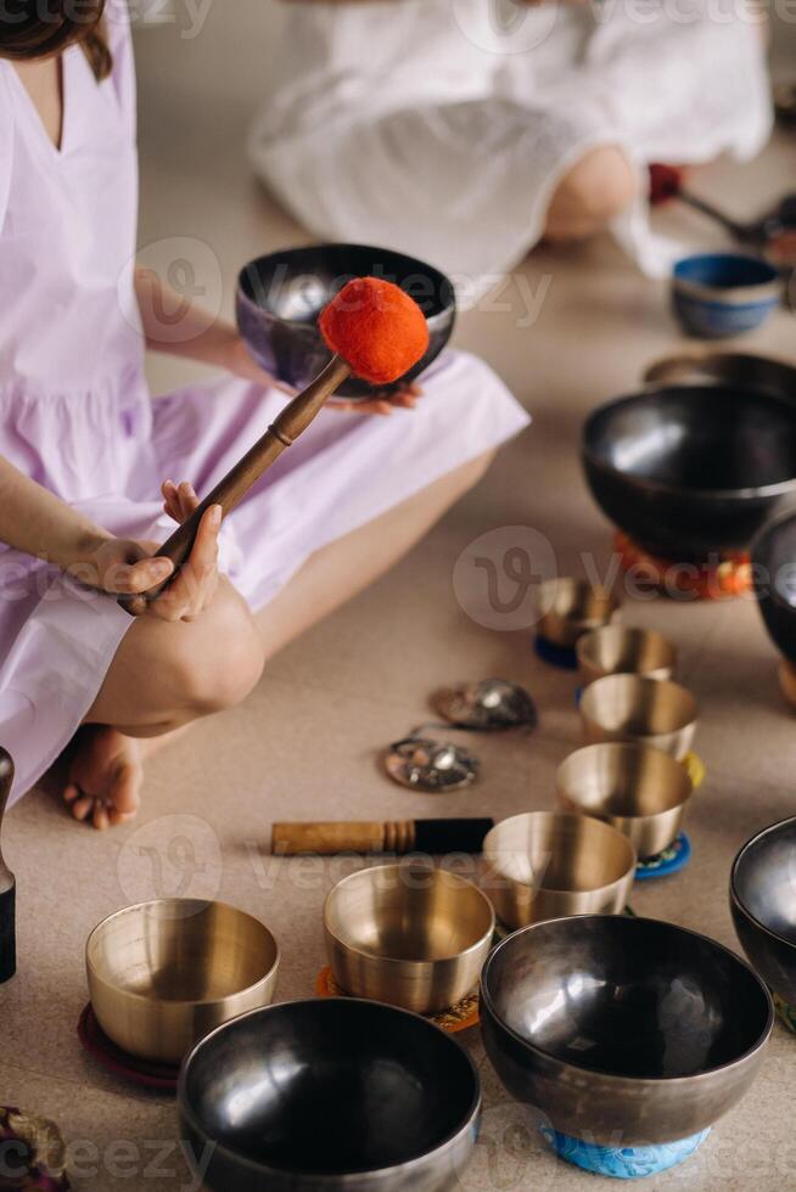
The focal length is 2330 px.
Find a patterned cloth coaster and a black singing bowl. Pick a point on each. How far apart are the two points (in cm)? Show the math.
Patterned cloth coaster: pixel (622, 1154), depth ≈ 161.4 cm
Black singing bowl: pixel (622, 1027), depth ≈ 170.2 cm
Gap in the image plane ≈ 7.3 cm
Depth gap = 170.2 - 161.4 = 8.8 cm
Total distance = √(gap in the image plane² + depth gap²) = √(7.3² + 8.8²) = 11.4 cm
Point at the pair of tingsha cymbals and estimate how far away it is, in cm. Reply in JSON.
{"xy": [464, 717], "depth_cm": 215.7}
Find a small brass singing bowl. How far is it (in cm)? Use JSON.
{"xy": [175, 973], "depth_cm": 174.8}
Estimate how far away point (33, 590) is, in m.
1.895
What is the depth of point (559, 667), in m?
2.280
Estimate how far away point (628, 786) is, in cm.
201.5
